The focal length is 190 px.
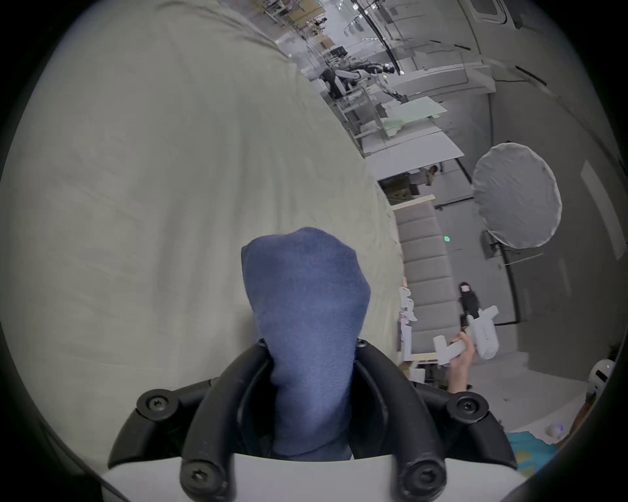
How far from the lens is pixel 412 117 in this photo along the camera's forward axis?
2.806 m

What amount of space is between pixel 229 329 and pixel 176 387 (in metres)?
0.089

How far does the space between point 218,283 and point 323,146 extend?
54.1cm

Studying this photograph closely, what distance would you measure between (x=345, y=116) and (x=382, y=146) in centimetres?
109.7

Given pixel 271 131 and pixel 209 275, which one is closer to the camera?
pixel 209 275

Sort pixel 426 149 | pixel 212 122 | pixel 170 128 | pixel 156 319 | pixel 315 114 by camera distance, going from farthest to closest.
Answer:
pixel 426 149
pixel 315 114
pixel 212 122
pixel 170 128
pixel 156 319

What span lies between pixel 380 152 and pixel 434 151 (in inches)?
42.97

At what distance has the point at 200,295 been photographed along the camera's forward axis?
0.549 ft

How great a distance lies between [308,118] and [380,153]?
3.311m

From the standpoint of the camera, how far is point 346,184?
2.078ft

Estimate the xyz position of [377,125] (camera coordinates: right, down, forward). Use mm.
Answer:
(1436, -2869, 3440)

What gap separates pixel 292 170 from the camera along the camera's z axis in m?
0.362

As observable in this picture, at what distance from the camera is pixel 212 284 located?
182 mm

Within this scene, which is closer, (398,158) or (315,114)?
(315,114)

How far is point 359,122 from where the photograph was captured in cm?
415.8

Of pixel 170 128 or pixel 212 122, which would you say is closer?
pixel 170 128

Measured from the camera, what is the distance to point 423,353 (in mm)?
934

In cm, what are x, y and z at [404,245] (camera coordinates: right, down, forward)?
(67.1, -4.6, 128.5)

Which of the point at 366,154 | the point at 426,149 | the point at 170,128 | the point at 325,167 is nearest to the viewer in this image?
the point at 170,128

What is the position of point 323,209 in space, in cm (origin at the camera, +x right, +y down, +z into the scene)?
(2.3, -10.2, 44.0)

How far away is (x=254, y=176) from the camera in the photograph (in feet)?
0.880

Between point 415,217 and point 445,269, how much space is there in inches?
18.47

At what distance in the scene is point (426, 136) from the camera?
8.690ft
